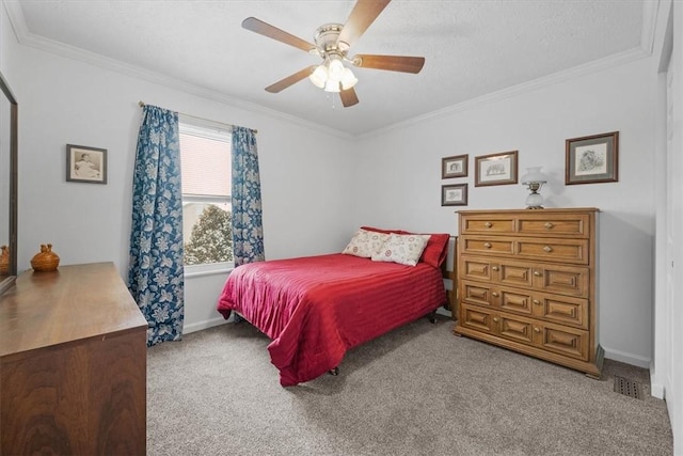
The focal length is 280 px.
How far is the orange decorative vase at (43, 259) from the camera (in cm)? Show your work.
Endpoints: (30, 260), (60, 260)
Real size ≈ 20.0 cm
Size in the image = 60 − 30 = 30 px
Depth = focal length × real size / size in the image = 280 × 20.0 / 30 = 186.7 cm
